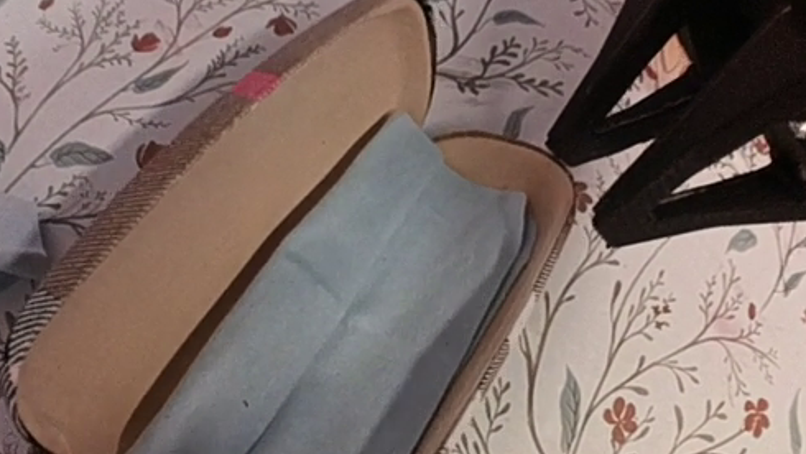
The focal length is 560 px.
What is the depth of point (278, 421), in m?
0.14
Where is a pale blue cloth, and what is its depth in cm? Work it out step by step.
Pixel: (321, 377)
Edge pixels: (253, 282), (432, 414)
Size in pixels = sqrt((432 - 253)^2 + (414 - 282)^2) = 222 px
Actual size ≈ 6.2 cm
Depth = focal length * actual size / size in pixels = 560 * 6.2 / 222 = 15.6 cm
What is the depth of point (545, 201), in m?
0.17
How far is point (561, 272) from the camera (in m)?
0.20
